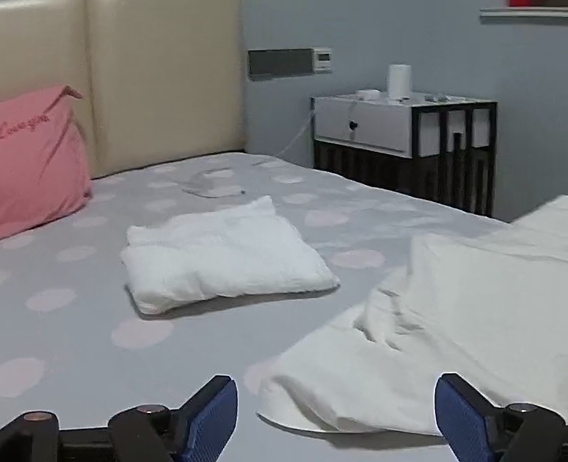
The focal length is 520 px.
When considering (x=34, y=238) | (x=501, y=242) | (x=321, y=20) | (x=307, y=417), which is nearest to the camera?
(x=307, y=417)

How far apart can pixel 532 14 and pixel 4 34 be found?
4.561ft

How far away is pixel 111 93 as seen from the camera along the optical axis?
1.212 metres

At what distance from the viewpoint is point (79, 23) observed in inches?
44.25

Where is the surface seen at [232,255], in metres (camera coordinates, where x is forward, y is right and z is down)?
(0.570, -0.057, 0.026)

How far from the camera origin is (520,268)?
0.503m

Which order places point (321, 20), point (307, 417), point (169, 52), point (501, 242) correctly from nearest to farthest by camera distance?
point (307, 417)
point (501, 242)
point (169, 52)
point (321, 20)

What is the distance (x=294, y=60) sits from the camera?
155.7cm

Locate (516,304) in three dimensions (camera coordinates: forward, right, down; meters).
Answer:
(0.455, 0.221, 0.068)

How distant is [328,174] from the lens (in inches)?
44.54

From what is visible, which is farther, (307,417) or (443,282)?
(443,282)

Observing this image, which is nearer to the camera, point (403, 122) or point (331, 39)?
point (403, 122)

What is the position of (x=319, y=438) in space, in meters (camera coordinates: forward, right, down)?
(0.356, 0.024, 0.150)

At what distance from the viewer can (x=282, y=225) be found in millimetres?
668

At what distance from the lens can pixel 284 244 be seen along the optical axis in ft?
1.976

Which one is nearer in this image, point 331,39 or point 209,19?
point 209,19

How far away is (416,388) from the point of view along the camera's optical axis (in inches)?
15.24

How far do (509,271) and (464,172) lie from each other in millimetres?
1032

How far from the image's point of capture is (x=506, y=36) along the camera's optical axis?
1372mm

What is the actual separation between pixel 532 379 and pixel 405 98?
1217 millimetres

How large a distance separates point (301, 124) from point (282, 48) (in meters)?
0.250

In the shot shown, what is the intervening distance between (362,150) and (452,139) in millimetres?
267

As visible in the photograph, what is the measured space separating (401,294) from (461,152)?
104.2 cm
